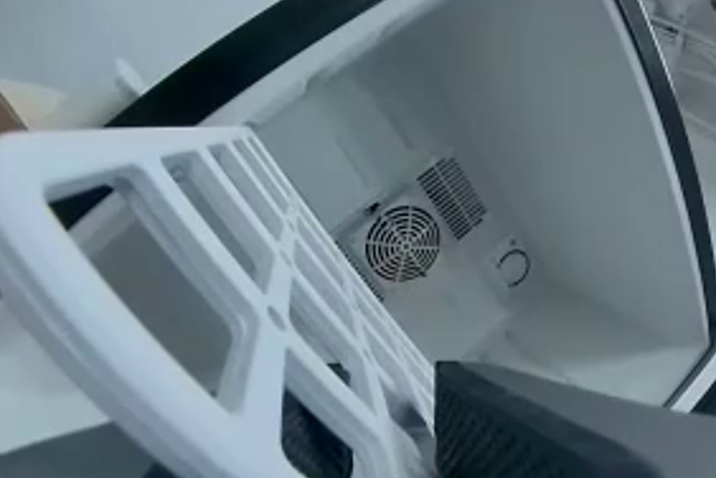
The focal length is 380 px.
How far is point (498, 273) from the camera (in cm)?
42.6
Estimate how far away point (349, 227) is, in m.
0.364
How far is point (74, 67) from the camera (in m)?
0.813
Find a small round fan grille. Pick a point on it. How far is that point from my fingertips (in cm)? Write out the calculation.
Where the fingertips would meet: pixel (415, 362), depth ≈ 11.0 cm
Small round fan grille: pixel (402, 240), depth ≈ 37.7 cm
Forward = object depth - fingertip depth = 37.7 - 11.0 = 26.7 cm
Right of the fingertips ≈ 0.6 cm
Down from the fingertips ≈ 0.1 cm
Distance = √(forward² + right² + down²) = √(26.7² + 0.6² + 0.1²) = 26.7 cm
